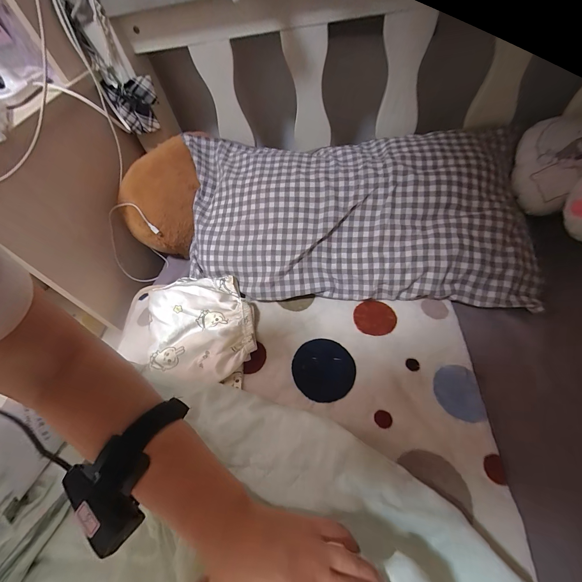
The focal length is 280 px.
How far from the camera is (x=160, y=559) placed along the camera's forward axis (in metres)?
0.327

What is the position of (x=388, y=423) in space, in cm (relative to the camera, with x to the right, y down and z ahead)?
(15.0, 20.5, 43.2)

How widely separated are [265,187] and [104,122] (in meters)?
0.343

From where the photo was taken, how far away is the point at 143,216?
604mm

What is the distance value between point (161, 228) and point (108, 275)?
0.174m

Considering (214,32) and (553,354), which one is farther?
(214,32)

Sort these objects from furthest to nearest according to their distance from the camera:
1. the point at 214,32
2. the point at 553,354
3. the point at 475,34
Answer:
the point at 475,34 → the point at 214,32 → the point at 553,354

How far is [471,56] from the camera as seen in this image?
0.672 metres

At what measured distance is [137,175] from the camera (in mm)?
592

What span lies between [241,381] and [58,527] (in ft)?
0.984

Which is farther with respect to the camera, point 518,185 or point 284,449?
point 518,185

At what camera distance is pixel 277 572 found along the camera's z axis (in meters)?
0.204

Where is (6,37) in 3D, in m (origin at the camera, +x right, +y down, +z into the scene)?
(-0.685, -0.609, 0.672)

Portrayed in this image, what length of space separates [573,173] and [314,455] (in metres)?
0.655

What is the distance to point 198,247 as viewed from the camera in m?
0.615

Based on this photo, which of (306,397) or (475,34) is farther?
(475,34)

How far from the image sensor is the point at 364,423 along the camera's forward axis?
1.438ft

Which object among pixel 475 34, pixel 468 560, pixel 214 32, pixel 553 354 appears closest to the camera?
pixel 468 560

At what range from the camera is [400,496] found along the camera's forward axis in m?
0.330

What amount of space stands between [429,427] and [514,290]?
28.7 centimetres

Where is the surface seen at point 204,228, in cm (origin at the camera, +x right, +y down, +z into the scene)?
(-18.7, -13.6, 60.3)

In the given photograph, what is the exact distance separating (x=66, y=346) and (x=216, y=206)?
0.475 meters

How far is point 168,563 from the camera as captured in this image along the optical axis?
322mm
